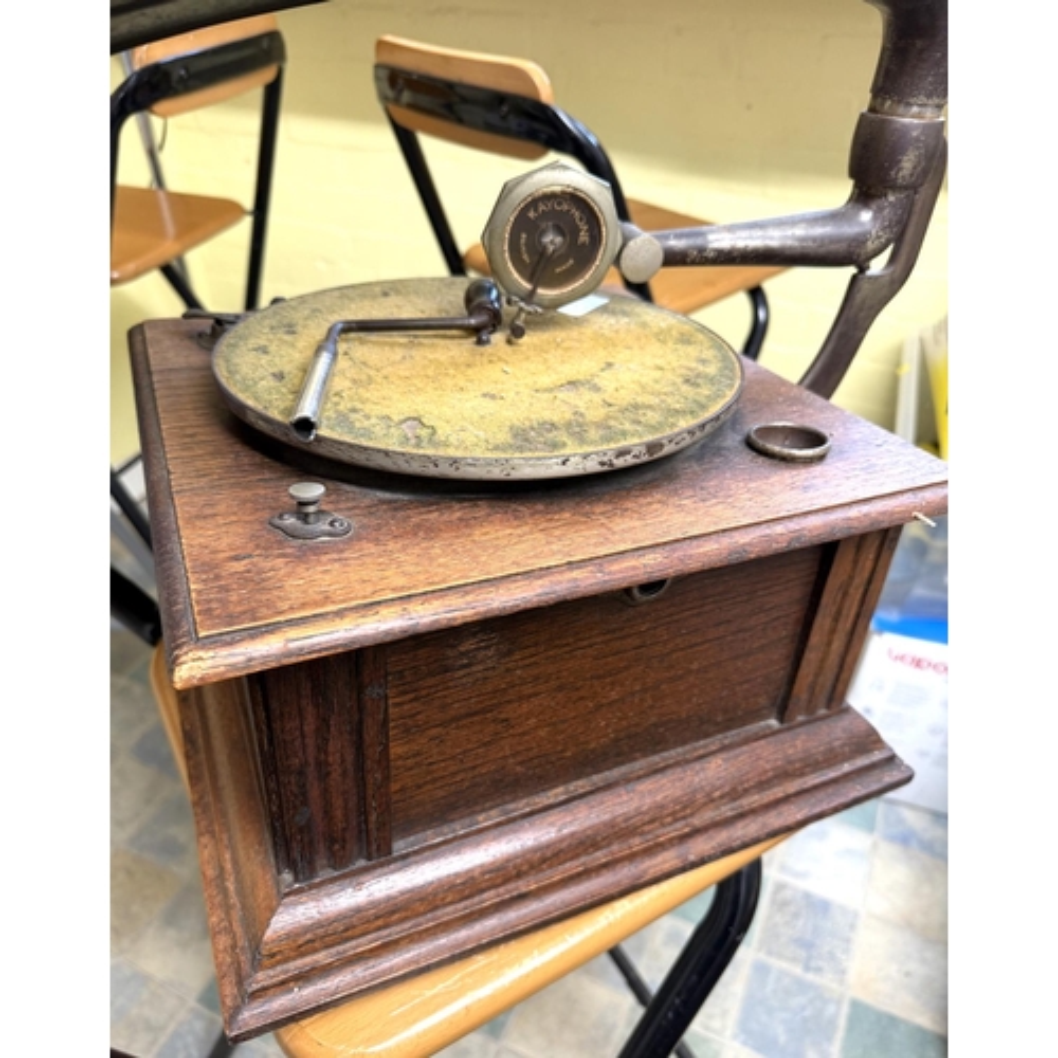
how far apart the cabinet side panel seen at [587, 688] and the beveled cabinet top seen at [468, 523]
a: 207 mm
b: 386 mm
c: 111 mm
c
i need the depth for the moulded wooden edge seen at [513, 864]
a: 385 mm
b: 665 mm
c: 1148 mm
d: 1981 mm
b
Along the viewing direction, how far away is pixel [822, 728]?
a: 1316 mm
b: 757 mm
b
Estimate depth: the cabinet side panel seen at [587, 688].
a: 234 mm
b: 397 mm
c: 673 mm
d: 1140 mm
c
